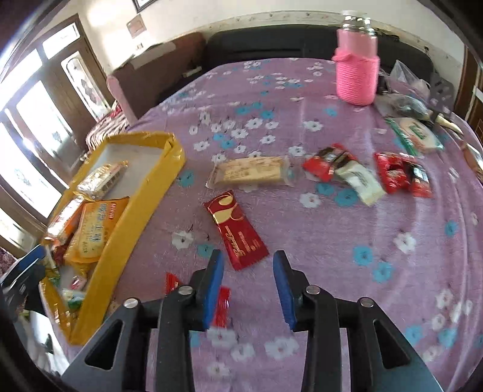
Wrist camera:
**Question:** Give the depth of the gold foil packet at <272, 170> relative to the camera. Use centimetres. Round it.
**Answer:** The gold foil packet at <272, 170> sits about 20 centimetres away.

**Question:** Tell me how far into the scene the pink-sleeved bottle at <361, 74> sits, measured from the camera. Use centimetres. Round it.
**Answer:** Maybe 20 centimetres.

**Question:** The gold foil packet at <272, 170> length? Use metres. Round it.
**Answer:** I'd say 0.10 metres.

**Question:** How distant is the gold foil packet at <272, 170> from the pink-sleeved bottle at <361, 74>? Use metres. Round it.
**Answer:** Straight line: 0.24 metres.

